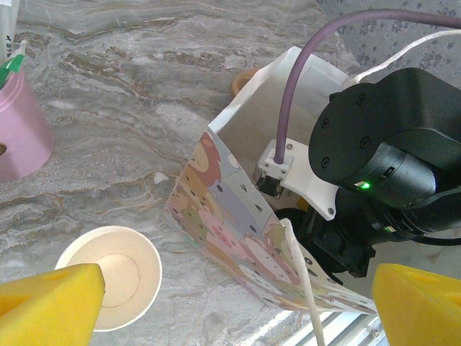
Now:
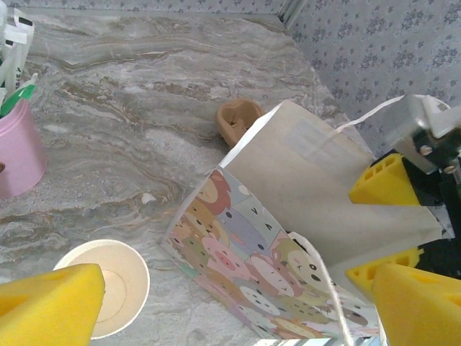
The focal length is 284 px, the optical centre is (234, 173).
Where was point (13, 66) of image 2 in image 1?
[1, 34]
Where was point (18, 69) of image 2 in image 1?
[7, 37]
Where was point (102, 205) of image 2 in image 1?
[113, 185]
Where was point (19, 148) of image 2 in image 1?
[19, 127]
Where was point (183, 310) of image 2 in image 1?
[199, 293]
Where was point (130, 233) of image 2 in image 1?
[143, 215]
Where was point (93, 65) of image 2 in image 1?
[98, 34]
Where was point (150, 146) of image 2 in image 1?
[161, 122]
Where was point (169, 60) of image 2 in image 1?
[180, 26]
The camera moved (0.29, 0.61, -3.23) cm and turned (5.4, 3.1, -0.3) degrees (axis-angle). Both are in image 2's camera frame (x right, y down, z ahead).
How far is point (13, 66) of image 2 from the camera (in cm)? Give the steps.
Match in image 1: (1, 34)
Lens distortion: small
Corrected for the turn = (1, 34) rotated by (-5.4, -3.1, 0.3) degrees = (-15, 59)
Disparity in x = -15 - 13 = -28 px
Pixels from centre = -15 - 234 = -249 px
Depth = (focal length * move right - pixels from centre * move ahead) / disparity = (284 * 0.29 - (-249) * (-3.23)) / (-28) = (82.36 - 804.27) / (-28) = -721.91 / (-28) = 25.8 cm
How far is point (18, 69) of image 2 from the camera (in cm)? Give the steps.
Match in image 1: (7, 37)
Lens distortion: small
Corrected for the turn = (7, 37) rotated by (-5.4, -3.1, 0.3) degrees = (-9, 62)
Disparity in x = -9 - 18 = -27 px
Pixels from centre = -9 - 234 = -243 px
Depth = (focal length * move right - pixels from centre * move ahead) / disparity = (284 * 0.29 - (-243) * (-3.23)) / (-27) = (82.36 - 784.89) / (-27) = -702.53 / (-27) = 26.0 cm
